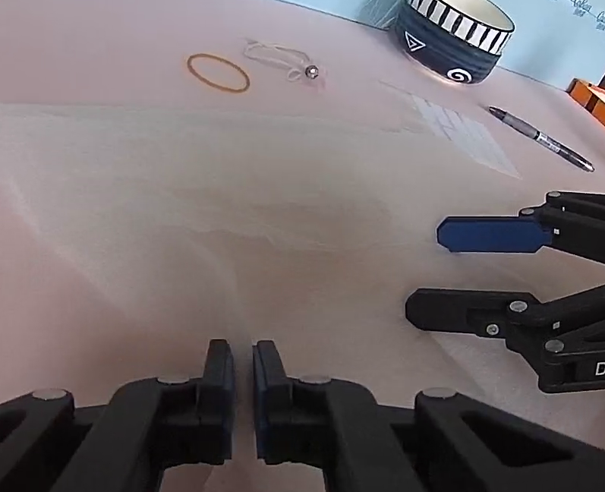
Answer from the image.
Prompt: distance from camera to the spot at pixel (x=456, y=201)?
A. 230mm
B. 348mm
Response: B

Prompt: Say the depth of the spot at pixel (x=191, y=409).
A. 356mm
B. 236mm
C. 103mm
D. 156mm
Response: C

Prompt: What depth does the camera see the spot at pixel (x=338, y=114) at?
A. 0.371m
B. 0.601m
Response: A

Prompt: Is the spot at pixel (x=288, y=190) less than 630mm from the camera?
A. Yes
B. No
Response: A

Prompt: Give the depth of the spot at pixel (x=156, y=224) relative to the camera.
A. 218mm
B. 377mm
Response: A

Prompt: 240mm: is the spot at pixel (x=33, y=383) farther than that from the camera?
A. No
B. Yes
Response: A

